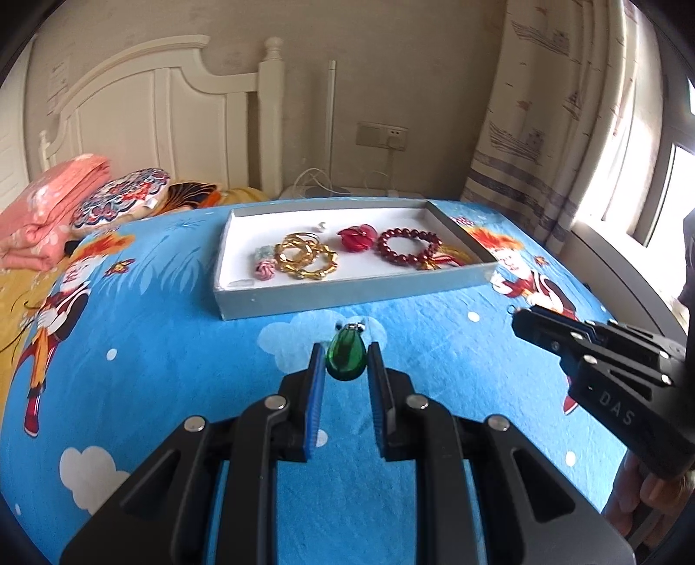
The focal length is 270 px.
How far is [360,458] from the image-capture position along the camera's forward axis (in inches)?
5.35

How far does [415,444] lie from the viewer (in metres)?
0.07

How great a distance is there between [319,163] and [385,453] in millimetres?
940

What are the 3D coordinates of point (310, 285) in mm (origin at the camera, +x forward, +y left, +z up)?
(211, 29, 1)

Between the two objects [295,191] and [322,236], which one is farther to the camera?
[295,191]

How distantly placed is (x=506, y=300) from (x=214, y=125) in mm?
975

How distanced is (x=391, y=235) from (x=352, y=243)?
66 mm

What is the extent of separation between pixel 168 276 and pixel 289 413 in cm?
25.0

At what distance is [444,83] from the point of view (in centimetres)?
68.4

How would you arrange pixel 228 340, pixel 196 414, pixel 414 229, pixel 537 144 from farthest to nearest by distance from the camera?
1. pixel 537 144
2. pixel 414 229
3. pixel 228 340
4. pixel 196 414

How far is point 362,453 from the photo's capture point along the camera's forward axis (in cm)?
13.8

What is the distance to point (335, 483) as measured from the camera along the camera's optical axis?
4.80 inches

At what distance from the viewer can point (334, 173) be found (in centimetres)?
89.9

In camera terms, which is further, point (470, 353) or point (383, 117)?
point (383, 117)

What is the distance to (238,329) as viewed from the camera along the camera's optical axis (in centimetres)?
20.4

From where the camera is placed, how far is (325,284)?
8.43 inches

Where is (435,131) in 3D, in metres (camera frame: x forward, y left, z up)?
(0.799, -0.314, 0.549)
